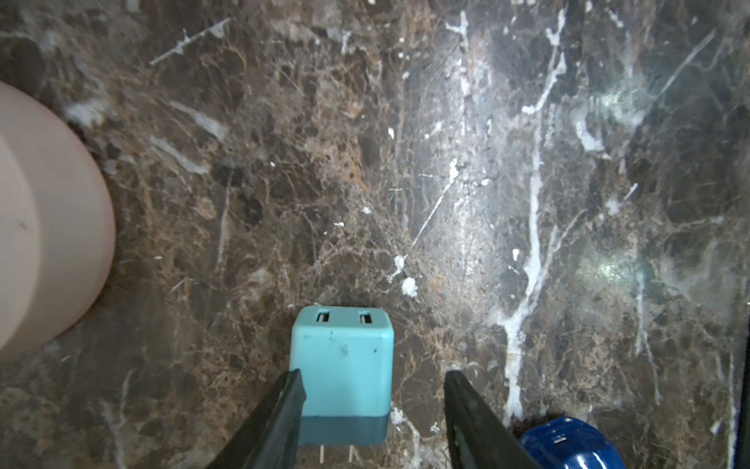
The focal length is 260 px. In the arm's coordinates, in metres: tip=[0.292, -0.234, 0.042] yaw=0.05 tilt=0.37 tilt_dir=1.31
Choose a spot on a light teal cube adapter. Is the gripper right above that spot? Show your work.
Light teal cube adapter: at (342, 339)
Going straight down, the gripper lands at: (370, 373)
Error right in the picture ≈ -0.010 m
Error up in the picture ≈ 0.013 m
Picture right, in the arm's axes = (cos(yaw), sin(yaw)) = (cos(0.05), sin(0.05)) = (0.999, 0.050)
Picture up, in the arm's axes = (-sin(yaw), cos(yaw)) = (-0.050, 0.999)
Move = error right * picture right + error up * picture up = -0.010 * (0.999, 0.050) + 0.013 * (-0.050, 0.999) = (-0.011, 0.012) m
New position = tip + move = (0.292, -0.234) + (-0.011, 0.012) = (0.281, -0.222) m
Length of the move = sqrt((-0.011)^2 + 0.012^2) = 0.016 m
Lined up (within 0.02 m)? 0.016 < 0.02, so yes
